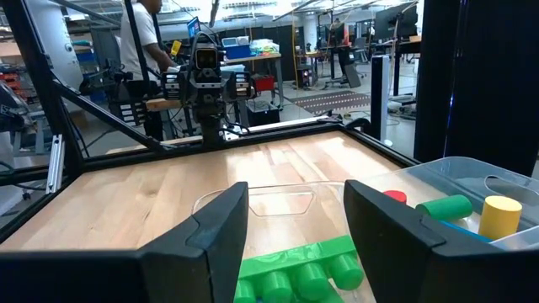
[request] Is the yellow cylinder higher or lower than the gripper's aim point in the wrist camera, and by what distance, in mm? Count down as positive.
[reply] +98
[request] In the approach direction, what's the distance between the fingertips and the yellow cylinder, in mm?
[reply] 146
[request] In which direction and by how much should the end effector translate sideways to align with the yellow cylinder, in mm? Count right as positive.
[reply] +230
